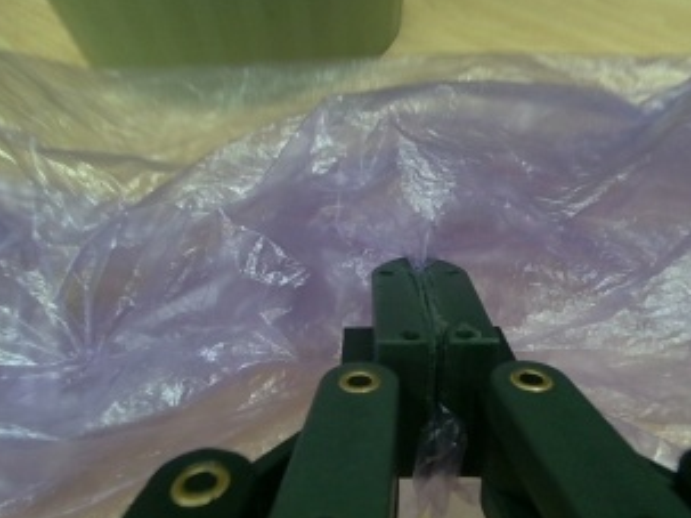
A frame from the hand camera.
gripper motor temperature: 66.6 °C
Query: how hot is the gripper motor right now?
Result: the gripper motor is at 66.6 °C.
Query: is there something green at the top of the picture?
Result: yes, there is
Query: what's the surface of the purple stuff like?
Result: wrinkled and shiny
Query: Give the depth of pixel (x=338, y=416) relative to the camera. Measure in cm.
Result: The scene depth at pixel (x=338, y=416) is 6.4 cm.
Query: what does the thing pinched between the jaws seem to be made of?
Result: thin see-through plastic
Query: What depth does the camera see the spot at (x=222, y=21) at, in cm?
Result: The camera sees the spot at (x=222, y=21) at a depth of 20.8 cm.
